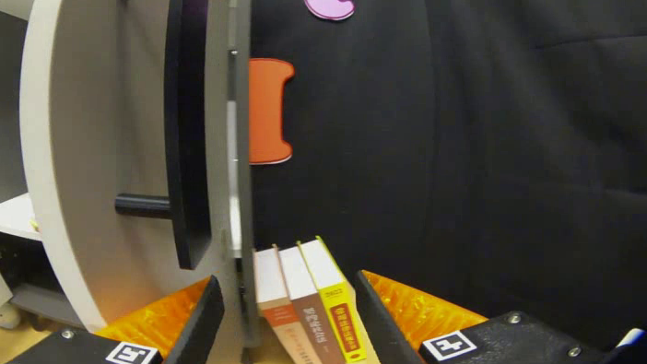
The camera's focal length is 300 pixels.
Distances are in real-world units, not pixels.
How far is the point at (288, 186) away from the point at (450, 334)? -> My estimate is 61 cm.
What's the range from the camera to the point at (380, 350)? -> It's roughly 10 cm from the lens.
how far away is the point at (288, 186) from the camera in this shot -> About 68 cm from the camera.
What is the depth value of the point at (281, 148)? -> Its depth is about 64 cm.
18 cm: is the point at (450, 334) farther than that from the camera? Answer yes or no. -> No.
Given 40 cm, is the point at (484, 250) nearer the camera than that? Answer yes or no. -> No.
